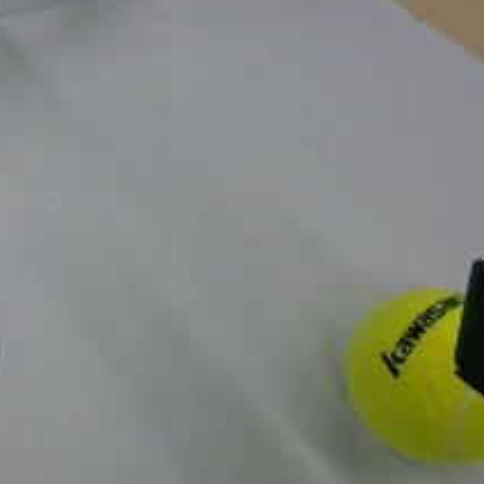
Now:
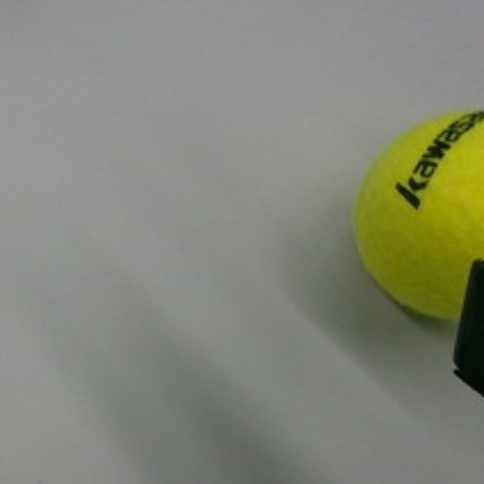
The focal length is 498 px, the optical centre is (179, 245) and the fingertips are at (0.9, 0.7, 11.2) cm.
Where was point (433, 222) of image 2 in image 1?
[408, 393]
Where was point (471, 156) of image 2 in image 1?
[440, 343]
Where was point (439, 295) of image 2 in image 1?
[411, 447]
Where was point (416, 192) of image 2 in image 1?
[396, 365]
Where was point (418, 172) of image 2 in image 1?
[399, 348]
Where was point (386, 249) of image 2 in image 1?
[371, 404]
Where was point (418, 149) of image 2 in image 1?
[401, 325]
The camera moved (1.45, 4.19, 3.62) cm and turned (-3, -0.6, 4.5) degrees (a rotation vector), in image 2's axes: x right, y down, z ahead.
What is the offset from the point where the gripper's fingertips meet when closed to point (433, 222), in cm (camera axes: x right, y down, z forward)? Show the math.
In image 1: (408, 393)
Lens distortion: small
Without the rotation = (408, 393) rotated by (3, 0.6, -4.5) degrees = (421, 347)
Disparity in y = 347 - 222 = 125 px
Pixels from centre = 347 - 245 = 102 px
Depth = (focal length · move down - pixels from centre · move ahead) / disparity = (498 · 4.19 - 102 · 3.62) / 125 = (2086.62 - 369.24) / 125 = 1717.38 / 125 = 13.7 cm
Right of the camera = (x - centre x) · depth / focal length = (433 - 179) · 13.7 / 498 = 7.0 cm
Down from the camera = (y - centre y) · depth / focal length = (222 - 245) · 13.7 / 498 = -0.6 cm
From the fingertips = (right, down, depth) - fingertips = (7.0, -0.6, 13.7) - (0.9, 0.7, 11.2) = (6.1, -1.3, 2.5) cm
Would closing now pinch that exact spot? no
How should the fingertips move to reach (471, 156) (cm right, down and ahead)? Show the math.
In image 1: (440, 343)
Lens distortion: small
Without the rotation = (440, 343) rotated by (3, 0.6, -4.5) degrees = (450, 296)
Disparity in y = 296 - 156 = 140 px
Pixels from centre = 296 - 245 = 51 px
Depth = (focal length · move down - pixels from centre · move ahead) / disparity = (498 · 4.19 - 51 · 3.62) / 140 = (2086.62 - 184.62) / 140 = 1902 / 140 = 13.6 cm
Right of the camera = (x - centre x) · depth / focal length = (471 - 179) · 13.6 / 498 = 8.0 cm
Down from the camera = (y - centre y) · depth / focal length = (156 - 245) · 13.6 / 498 = -2.4 cm
From the fingertips = (right, down, depth) - fingertips = (8.0, -2.4, 13.6) - (0.9, 0.7, 11.2) = (7.1, -3.1, 2.4) cm
Would closing now pinch that exact spot? no
